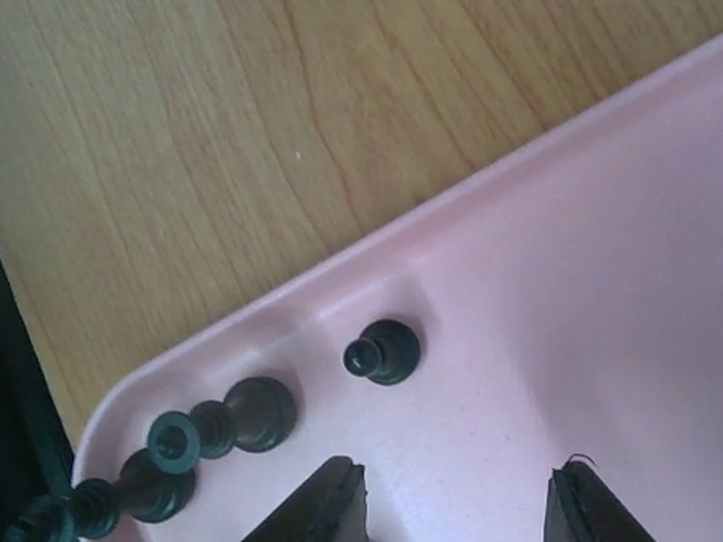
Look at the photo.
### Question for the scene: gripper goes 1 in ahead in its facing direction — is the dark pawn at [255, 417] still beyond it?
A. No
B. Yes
B

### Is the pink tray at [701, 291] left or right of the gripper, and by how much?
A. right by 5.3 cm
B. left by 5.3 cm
A

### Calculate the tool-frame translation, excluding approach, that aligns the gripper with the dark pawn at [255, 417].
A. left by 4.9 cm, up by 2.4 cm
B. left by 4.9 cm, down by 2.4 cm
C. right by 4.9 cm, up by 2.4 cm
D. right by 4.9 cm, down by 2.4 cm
B

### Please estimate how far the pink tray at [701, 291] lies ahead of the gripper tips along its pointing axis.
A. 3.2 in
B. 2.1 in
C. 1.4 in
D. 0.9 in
B

